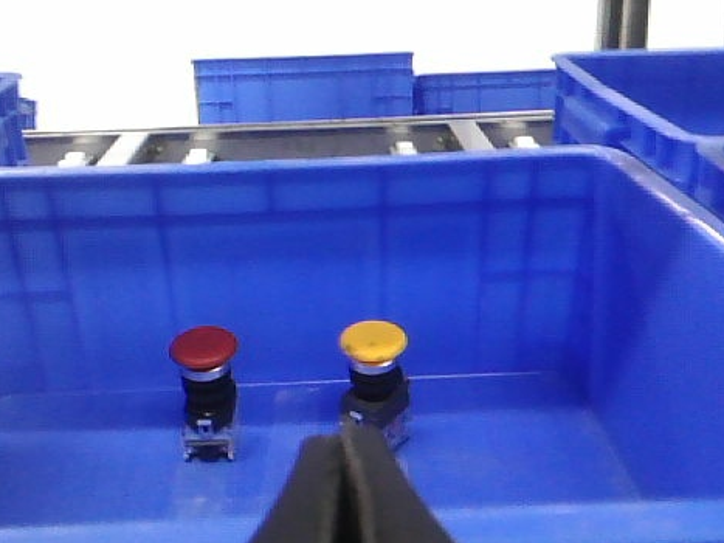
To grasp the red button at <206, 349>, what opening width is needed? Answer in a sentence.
The red button at <206, 349> has a width of 3.9 centimetres.
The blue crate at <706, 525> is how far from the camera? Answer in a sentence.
The z-distance from the camera to the blue crate at <706, 525> is 18.5 centimetres.
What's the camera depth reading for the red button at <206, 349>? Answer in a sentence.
In camera coordinates, the red button at <206, 349> has a depth of 43.5 centimetres.
